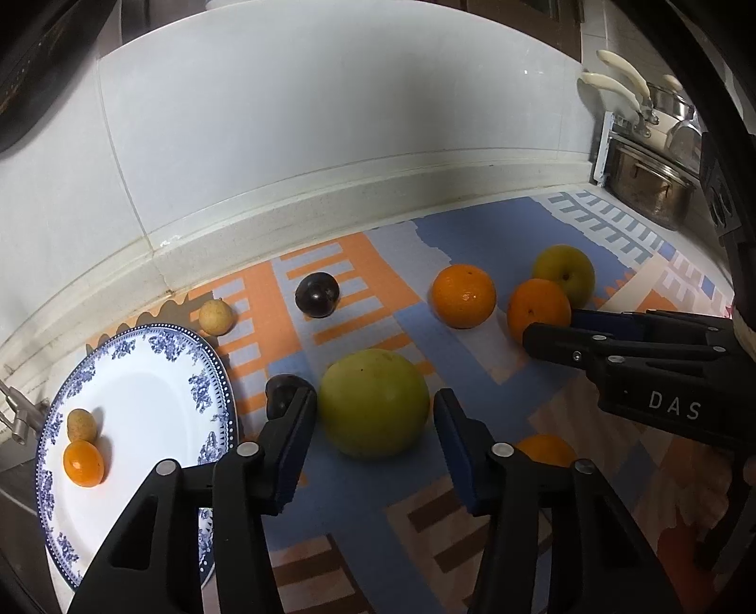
Measure the width of the large round yellow-green fruit at pixel (373, 399) from the image. Use millimeters.
45
Between the small tan round fruit at pixel (216, 316) and the large round yellow-green fruit at pixel (373, 399), which is further from where the shot was taken?
small tan round fruit
